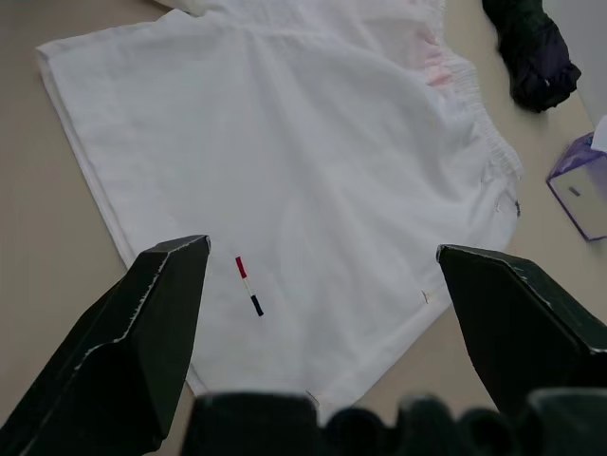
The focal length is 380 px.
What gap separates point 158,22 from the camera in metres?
0.228

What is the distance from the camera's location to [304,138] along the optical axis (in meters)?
0.248

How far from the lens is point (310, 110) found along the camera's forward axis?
26.0cm

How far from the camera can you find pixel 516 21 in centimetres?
45.9

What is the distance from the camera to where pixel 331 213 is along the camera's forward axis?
0.249 m

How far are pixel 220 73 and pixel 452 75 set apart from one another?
0.842 ft

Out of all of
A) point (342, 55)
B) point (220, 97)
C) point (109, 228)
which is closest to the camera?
point (109, 228)

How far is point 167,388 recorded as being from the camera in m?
0.069

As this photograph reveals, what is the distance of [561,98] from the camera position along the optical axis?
1.465 ft

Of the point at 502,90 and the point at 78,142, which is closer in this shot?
the point at 78,142

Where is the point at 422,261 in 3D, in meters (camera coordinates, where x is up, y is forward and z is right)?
(-0.027, 0.281, 0.093)

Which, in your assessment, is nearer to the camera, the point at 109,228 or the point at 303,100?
the point at 109,228

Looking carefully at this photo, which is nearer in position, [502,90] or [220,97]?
[220,97]

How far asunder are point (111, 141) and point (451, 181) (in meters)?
0.273

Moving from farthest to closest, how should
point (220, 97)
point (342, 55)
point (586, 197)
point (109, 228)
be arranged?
point (586, 197)
point (342, 55)
point (220, 97)
point (109, 228)

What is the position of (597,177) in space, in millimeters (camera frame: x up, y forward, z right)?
(52, 397, 322)

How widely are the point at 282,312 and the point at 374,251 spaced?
0.275 feet

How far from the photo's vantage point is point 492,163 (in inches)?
14.80

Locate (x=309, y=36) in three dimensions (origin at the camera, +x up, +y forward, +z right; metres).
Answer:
(0.146, 0.287, 0.009)

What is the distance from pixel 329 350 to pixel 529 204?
0.991 ft

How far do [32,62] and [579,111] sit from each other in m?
0.650

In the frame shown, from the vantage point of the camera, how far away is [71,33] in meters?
0.201

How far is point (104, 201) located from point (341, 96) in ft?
0.601
